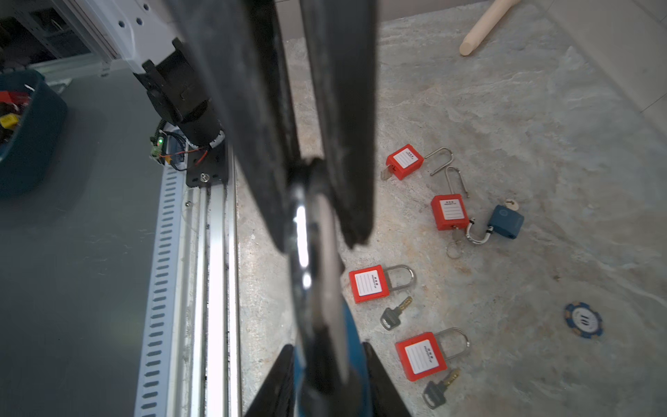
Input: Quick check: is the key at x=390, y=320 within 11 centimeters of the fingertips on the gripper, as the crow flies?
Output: nope
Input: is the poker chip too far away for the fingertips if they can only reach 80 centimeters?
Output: nope
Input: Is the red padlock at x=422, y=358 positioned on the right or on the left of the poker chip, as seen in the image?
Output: left
